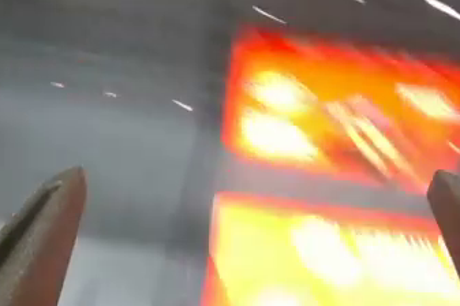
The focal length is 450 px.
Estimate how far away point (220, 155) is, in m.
0.395
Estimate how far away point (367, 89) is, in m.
0.351
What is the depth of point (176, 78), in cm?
41.2
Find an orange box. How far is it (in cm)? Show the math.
Position in the image: (350, 112)
Edges: (344, 176), (368, 48)
Size in the image = √((368 - 344)² + (176 - 48)²) = 130 px
Physical size ≈ 10.8 cm
Depth = focal length × physical size / size in the image = 450 × 10.8 / 130 = 37.4 cm
